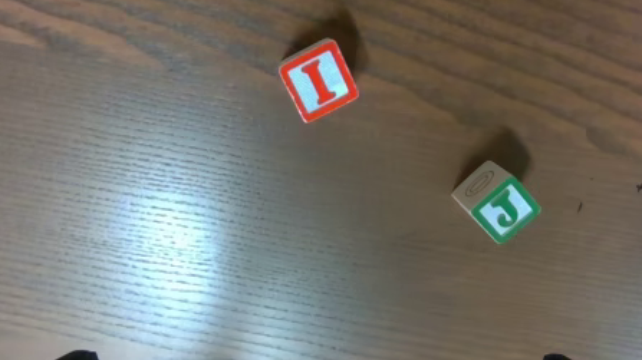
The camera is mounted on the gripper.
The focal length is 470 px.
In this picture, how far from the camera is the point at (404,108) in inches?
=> 10.3
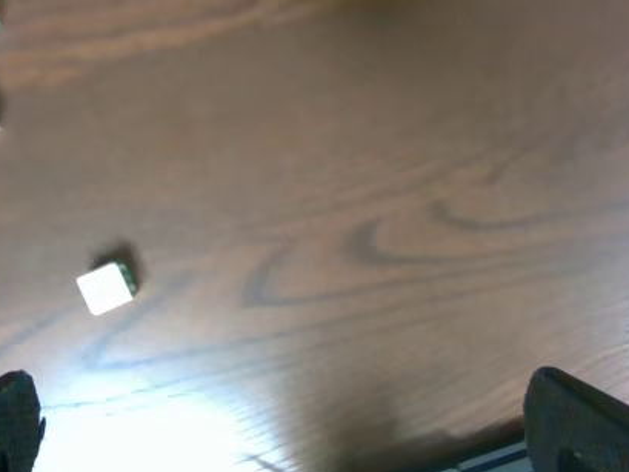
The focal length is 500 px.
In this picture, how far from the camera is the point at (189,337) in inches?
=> 15.7
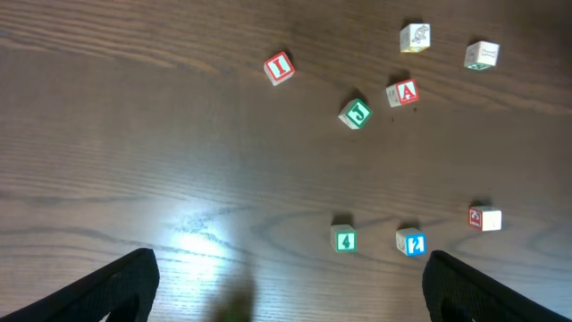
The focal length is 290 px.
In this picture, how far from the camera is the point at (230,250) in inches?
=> 16.5
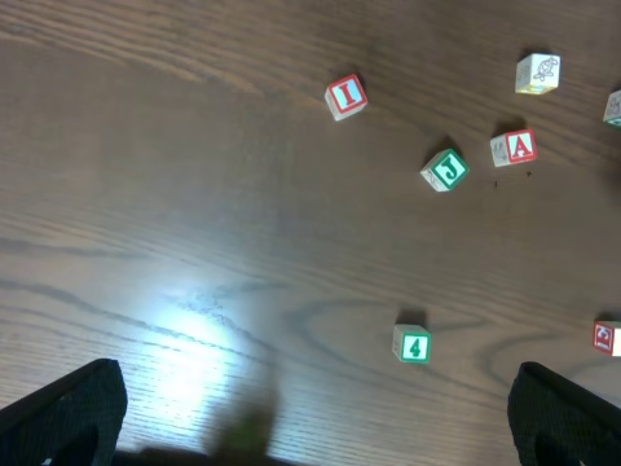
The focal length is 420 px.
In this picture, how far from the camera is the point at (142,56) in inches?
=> 16.3
